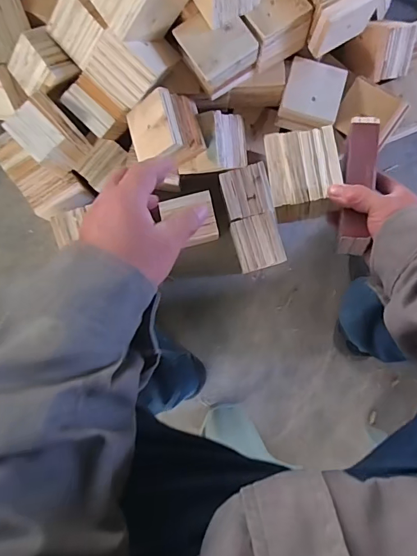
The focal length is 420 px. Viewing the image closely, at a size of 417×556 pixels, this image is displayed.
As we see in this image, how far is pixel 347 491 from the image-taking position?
0.259m

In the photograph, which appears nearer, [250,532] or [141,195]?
[250,532]

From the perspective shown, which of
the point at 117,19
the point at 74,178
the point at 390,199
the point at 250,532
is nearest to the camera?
the point at 250,532

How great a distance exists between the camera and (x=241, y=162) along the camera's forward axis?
73.1cm

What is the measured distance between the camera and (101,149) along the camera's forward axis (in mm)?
761

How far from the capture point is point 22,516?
9.98 inches

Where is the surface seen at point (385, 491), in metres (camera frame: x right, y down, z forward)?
(0.113, 0.136, 0.271)

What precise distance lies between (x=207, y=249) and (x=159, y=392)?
0.295 m

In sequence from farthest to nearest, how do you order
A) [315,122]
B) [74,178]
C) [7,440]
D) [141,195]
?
[74,178], [315,122], [141,195], [7,440]

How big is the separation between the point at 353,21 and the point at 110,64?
0.378 m

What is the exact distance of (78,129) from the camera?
0.701m

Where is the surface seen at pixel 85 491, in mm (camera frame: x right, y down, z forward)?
(-78, 136, 276)

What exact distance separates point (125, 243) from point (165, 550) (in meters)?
0.257

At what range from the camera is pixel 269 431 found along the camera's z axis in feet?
2.643

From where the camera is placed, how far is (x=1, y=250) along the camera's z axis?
87.6 centimetres

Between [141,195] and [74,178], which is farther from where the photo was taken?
[74,178]

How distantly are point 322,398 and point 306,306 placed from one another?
0.181 meters

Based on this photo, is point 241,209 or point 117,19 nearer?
point 117,19

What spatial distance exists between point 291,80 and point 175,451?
588mm

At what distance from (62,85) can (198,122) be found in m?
0.230

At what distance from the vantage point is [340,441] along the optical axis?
0.825 m

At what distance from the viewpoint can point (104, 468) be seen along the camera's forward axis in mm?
287

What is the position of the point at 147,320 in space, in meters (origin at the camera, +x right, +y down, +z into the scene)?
(-0.051, 0.035, 0.356)
